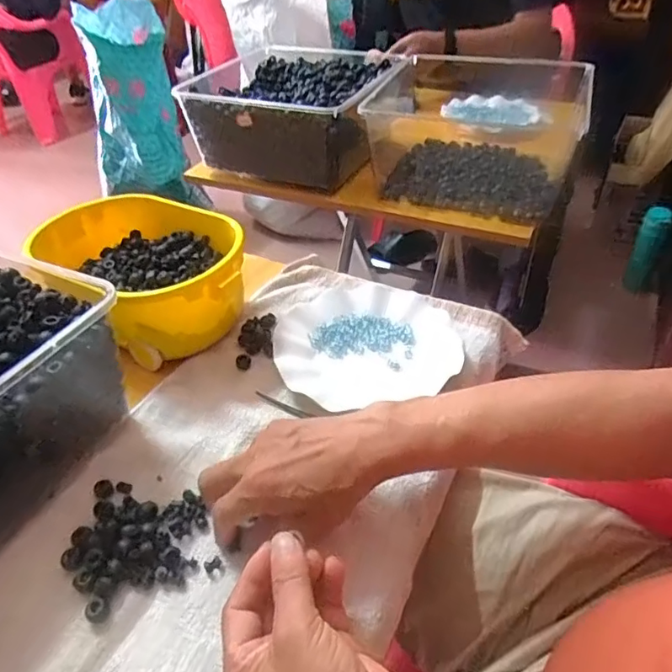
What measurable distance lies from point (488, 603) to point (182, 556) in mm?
246

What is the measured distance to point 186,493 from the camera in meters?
0.438

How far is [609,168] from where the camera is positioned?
162.3cm

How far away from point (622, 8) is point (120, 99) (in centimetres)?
144.8

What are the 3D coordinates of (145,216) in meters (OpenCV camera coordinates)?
(-0.230, -0.144, 0.649)

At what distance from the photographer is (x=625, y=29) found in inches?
63.52

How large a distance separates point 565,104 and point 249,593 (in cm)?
118.4

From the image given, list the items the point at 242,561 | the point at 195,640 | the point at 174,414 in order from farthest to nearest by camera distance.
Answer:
1. the point at 174,414
2. the point at 242,561
3. the point at 195,640

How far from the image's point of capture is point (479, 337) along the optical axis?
579 mm

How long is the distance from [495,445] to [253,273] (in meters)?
0.437

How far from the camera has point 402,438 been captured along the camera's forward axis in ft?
1.231

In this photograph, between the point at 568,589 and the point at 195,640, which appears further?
the point at 568,589

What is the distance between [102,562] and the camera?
0.387 meters

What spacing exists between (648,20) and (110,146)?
163.3 centimetres

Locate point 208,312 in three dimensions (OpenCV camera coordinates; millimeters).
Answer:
(-125, -23, 527)

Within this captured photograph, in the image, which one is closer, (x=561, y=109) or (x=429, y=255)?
(x=561, y=109)

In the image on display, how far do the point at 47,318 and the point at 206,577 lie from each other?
0.237 metres

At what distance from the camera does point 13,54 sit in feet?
7.692

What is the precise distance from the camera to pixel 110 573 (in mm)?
385

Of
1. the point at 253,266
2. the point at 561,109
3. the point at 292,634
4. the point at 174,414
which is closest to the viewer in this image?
the point at 292,634

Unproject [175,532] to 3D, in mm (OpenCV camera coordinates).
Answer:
(-124, 152, 416)

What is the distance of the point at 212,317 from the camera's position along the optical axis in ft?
1.751

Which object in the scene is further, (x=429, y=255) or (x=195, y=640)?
(x=429, y=255)
